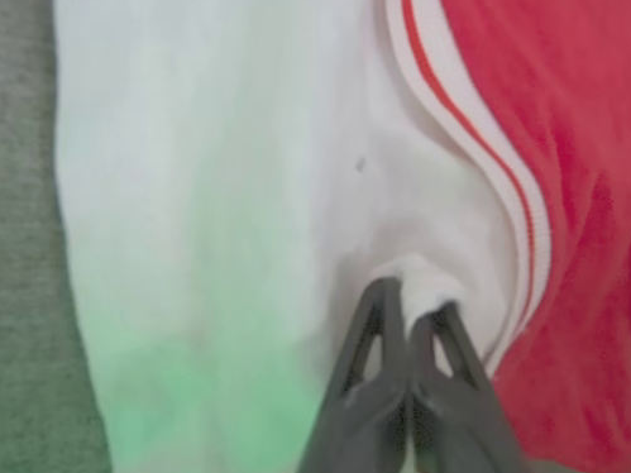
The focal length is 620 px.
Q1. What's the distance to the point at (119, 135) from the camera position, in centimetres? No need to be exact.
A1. ~11 cm.

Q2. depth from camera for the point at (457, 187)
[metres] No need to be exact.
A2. ~0.14 m.

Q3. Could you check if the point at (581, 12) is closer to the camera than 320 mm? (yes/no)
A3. Yes.

